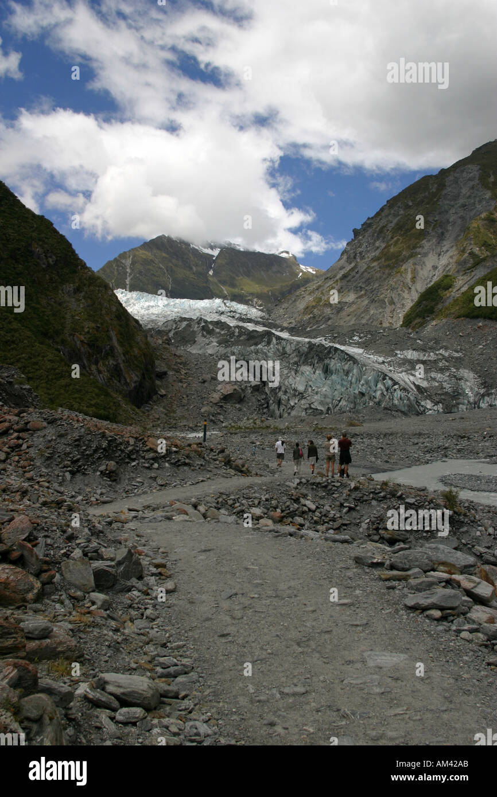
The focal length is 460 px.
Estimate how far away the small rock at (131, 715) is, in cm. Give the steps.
Edges: (115, 715), (147, 715)
Physical span ≈ 30.3 cm
Span in pixels = 147 − 115 = 32 px
Depth = focal length × physical span ÷ span in pixels = 460 × 30.3 ÷ 32 = 435.6 cm
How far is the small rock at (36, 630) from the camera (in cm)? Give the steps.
Edges: (21, 627), (53, 627)
Physical span ≈ 35.7 cm
Span in pixels = 53 − 21 = 32 px
Depth = focal length × physical span ÷ span in pixels = 460 × 35.7 ÷ 32 = 513.2 cm
